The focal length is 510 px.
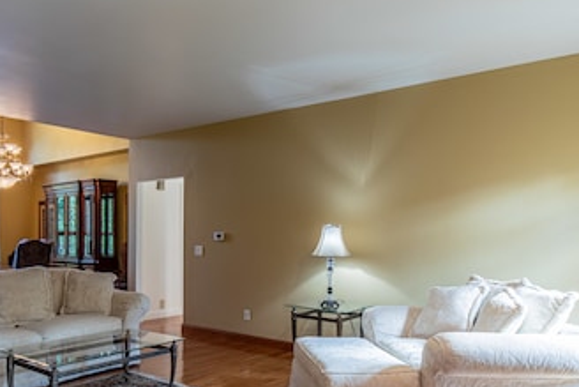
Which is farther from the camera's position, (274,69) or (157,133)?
(157,133)

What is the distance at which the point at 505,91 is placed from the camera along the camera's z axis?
4.76 metres

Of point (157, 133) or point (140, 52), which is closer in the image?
point (140, 52)

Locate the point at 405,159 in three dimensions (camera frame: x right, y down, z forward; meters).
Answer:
(1.02, -0.30, 5.17)

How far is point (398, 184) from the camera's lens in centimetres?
519

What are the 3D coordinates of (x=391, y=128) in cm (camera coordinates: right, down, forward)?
(91, -61, 526)

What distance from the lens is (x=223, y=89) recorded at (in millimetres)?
4974

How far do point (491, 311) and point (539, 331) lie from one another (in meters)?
0.29

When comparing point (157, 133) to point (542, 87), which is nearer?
point (542, 87)

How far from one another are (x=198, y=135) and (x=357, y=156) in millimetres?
2220

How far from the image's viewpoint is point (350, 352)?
365 cm

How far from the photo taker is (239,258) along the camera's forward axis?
6.13m

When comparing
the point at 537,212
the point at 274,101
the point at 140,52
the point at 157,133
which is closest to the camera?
the point at 140,52

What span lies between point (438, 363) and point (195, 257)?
392cm

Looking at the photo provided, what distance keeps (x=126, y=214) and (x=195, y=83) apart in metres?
4.31

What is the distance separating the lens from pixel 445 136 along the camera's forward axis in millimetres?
4983

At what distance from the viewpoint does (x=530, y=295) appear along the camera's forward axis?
3894 mm

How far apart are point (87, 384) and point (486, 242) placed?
3561mm

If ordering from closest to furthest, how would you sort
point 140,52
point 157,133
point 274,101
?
point 140,52, point 274,101, point 157,133

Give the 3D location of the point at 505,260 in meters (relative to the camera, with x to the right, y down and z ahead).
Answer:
(1.71, 0.57, 4.63)

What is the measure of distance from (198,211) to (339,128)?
84.1 inches

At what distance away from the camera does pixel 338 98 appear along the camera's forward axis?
217 inches

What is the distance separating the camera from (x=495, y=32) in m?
3.96
